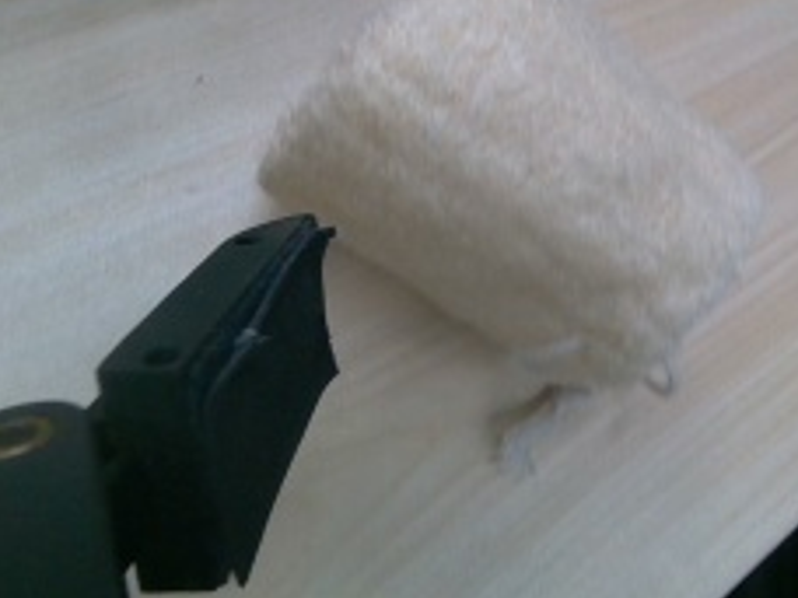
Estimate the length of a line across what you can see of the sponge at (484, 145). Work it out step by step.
True size ≈ 7.2 cm
Endpoints: (364, 32), (684, 335)
Size in pixels = √((684 - 364)² + (335 - 32)²) = 441 px
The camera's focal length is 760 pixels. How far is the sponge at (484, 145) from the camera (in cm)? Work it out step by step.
Depth = focal length · true size / size in pixels = 760 · 7.2 / 441 = 12.4 cm
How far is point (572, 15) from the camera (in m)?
0.128
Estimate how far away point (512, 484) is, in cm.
16.4
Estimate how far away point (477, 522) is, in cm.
16.0
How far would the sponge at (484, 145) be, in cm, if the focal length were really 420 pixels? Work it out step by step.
Depth = focal length · true size / size in pixels = 420 · 7.2 / 441 = 6.9 cm
